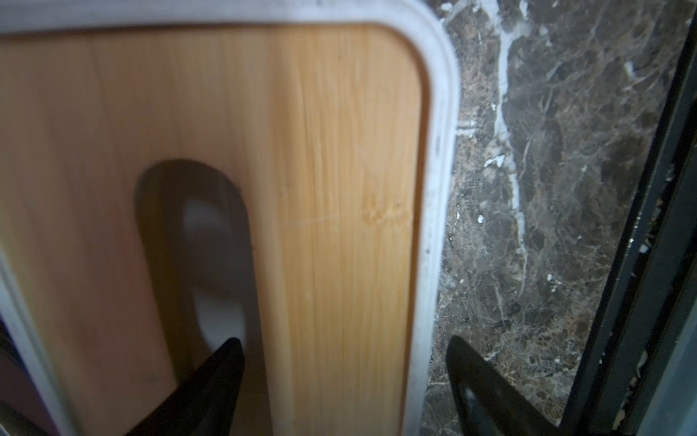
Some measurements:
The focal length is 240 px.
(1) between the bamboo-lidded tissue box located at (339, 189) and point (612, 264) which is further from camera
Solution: point (612, 264)
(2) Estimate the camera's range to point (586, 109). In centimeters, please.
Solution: 15.3 centimetres
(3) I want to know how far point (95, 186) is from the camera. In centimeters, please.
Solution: 6.2 centimetres
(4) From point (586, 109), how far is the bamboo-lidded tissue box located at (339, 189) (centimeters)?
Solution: 18.8 centimetres
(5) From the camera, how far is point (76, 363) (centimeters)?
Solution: 8.0 centimetres
